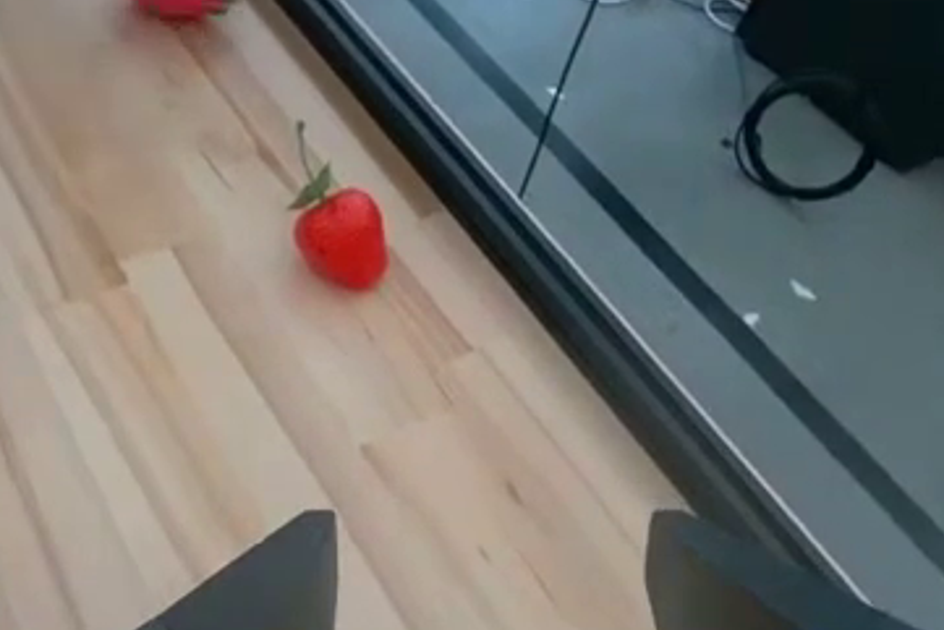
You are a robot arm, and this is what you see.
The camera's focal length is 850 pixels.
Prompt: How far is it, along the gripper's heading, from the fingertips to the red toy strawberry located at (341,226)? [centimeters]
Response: 26.3 centimeters.

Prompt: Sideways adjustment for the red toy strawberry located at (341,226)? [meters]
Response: Left by 0.046 meters.

